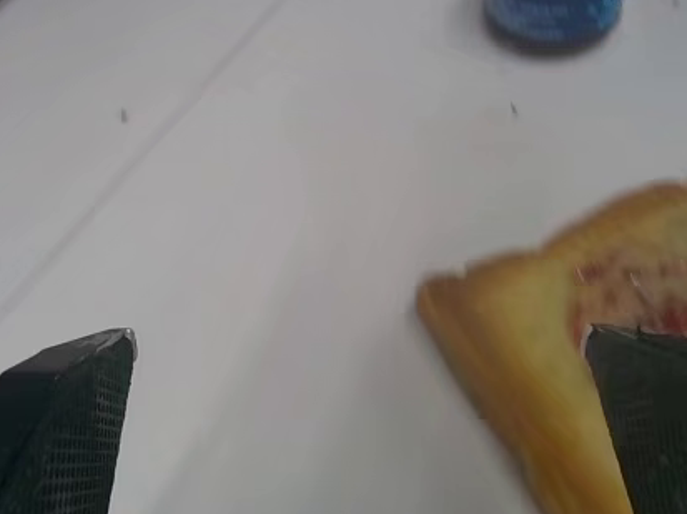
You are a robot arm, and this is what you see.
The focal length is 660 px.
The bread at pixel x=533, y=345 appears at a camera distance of 7.6 in.
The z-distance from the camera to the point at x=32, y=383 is 2.8 in.
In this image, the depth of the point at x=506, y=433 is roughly 7.2 in.
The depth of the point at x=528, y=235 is 9.4 in.
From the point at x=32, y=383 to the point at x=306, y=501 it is 5.2 in.
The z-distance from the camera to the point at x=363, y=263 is 9.3 in.
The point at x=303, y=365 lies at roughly 8.4 in from the camera.
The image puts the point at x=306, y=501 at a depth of 7.4 in.
